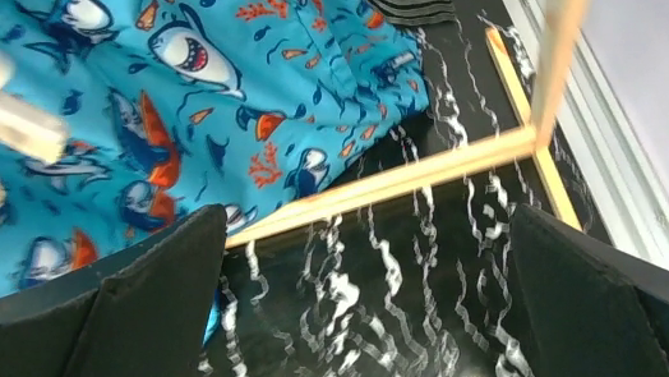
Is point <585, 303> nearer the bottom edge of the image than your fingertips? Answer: Yes.
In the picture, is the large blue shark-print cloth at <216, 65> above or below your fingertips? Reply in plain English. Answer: In the picture, the large blue shark-print cloth at <216, 65> is above the fingertips.
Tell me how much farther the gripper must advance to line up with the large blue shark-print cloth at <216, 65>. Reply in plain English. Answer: 17.7 cm from the fingertips.
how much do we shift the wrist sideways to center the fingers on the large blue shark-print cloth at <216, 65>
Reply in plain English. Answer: About 10.2 cm to the left.
